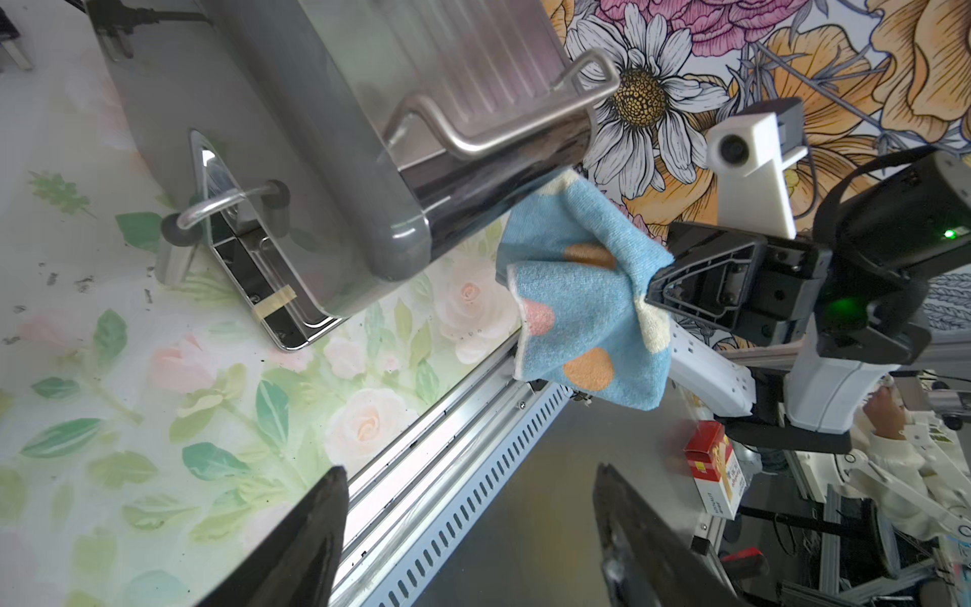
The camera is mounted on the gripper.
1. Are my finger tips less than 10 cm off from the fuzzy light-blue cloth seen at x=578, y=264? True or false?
False
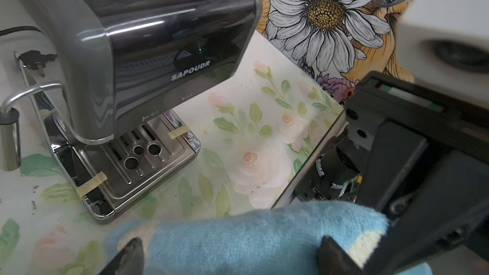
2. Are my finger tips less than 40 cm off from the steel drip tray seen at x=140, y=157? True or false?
True
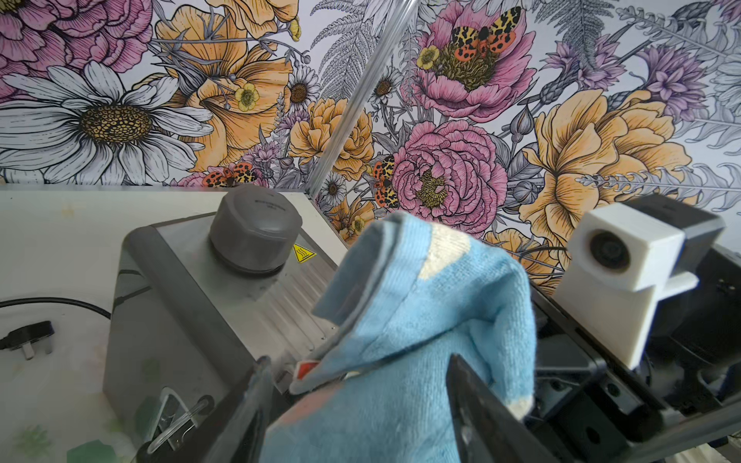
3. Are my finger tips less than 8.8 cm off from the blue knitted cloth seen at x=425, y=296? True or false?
True
